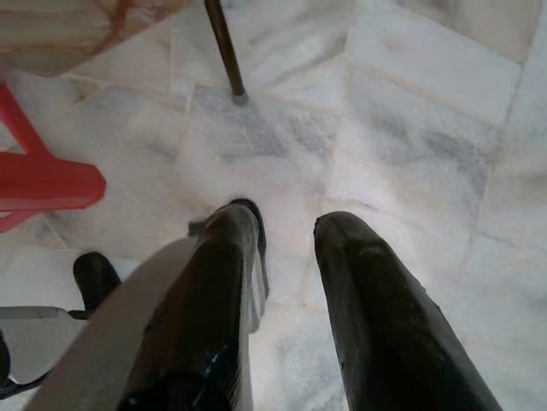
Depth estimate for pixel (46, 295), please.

About 64.6 centimetres

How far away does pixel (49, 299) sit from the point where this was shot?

About 64.6 centimetres

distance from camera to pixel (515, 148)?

About 63.2 centimetres

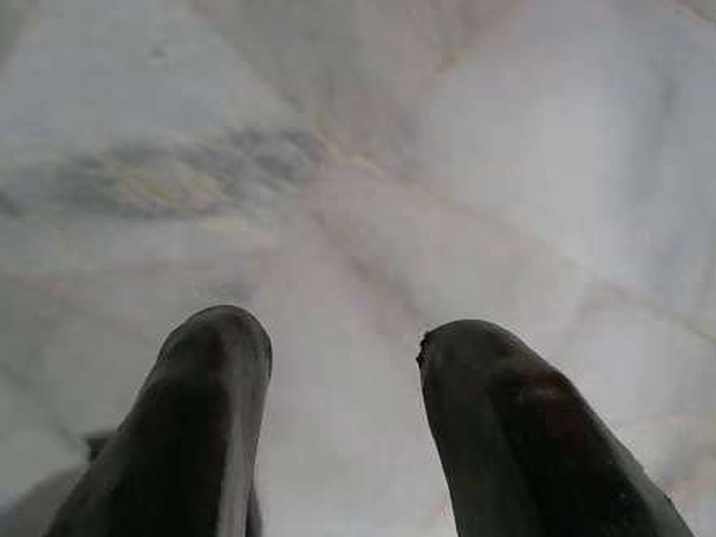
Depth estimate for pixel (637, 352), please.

About 68.7 centimetres

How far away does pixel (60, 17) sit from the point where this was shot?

About 63.3 centimetres

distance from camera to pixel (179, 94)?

About 64.0 centimetres

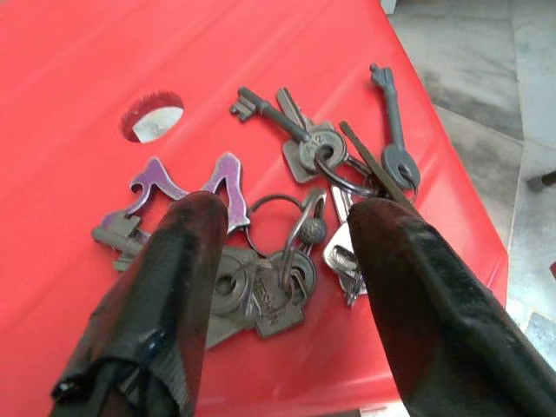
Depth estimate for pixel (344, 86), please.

About 16.3 centimetres

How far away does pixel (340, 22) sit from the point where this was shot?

About 18.3 centimetres

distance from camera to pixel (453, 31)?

About 83.0 centimetres

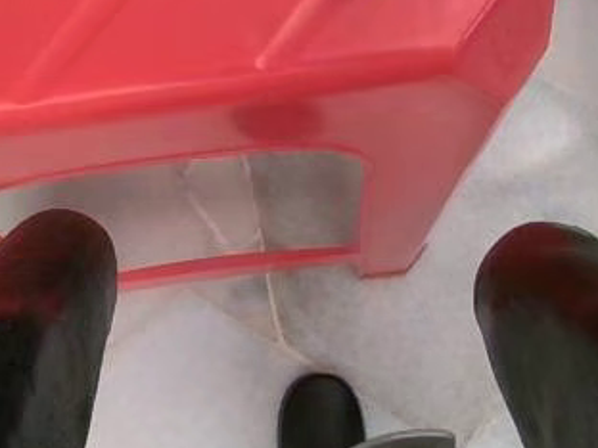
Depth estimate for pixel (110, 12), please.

About 22.2 centimetres

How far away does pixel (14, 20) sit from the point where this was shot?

About 22.2 centimetres

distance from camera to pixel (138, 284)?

About 52.7 centimetres

